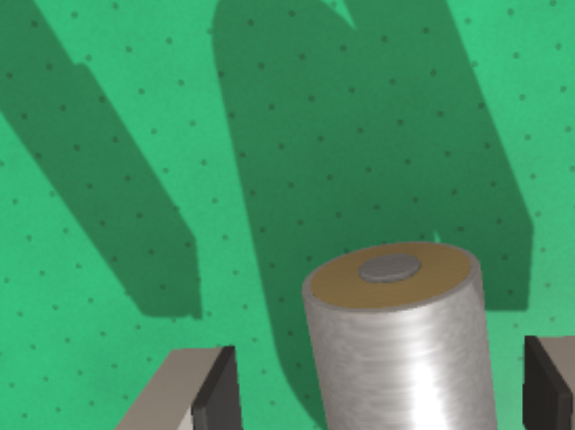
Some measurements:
Operator: I want the one farther from the camera, the spot at column 387, row 215 or the battery at column 412, row 418.
A. the battery at column 412, row 418 B. the spot at column 387, row 215
Robot: B
Operator: Estimate the camera's range to the spot at column 181, row 303.
A. 13.1 centimeters B. 8.0 centimeters
Robot: A
Operator: The spot at column 315, row 118 — depth?
A. 11.5 centimeters B. 6.1 centimeters
Robot: A
Operator: distance from camera to the spot at column 519, row 361?
A. 12.4 centimeters B. 6.3 centimeters C. 24.3 centimeters
Robot: A
Operator: For the log: distance between the battery at column 412, row 418 and the spot at column 433, row 133?
A. 5.4 centimeters B. 8.7 centimeters C. 13.9 centimeters D. 3.4 centimeters
Robot: A
Operator: What's the distance from my viewpoint to the spot at column 122, row 15?
A. 5.7 centimeters B. 23.6 centimeters C. 11.6 centimeters D. 2.8 centimeters
Robot: C
Operator: Along the viewing direction, how far away is the spot at column 282, row 177?
A. 12.0 centimeters B. 6.1 centimeters C. 8.5 centimeters D. 4.3 centimeters
Robot: A
Operator: How far away does the spot at column 433, row 133 sit from the point where this was shot?
A. 18.6 centimeters B. 6.8 centimeters C. 30.8 centimeters D. 11.3 centimeters
Robot: D
